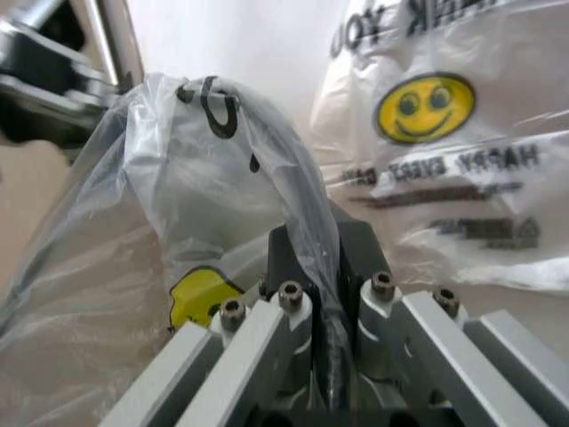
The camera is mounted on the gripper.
Q: distance between the spot at pixel (372, 330) and the spot at pixel (467, 211) (meters)?
About 0.328 meters
Looking at this photo, is the spot at pixel (372, 330) or the spot at pixel (453, 24) farther from where the picture was taken?
The spot at pixel (453, 24)
Of the spot at pixel (324, 63) and the spot at pixel (442, 171), which has the smaller depth?
The spot at pixel (442, 171)
Camera-to-spot at pixel (491, 64) range (meters)?
About 0.312 meters
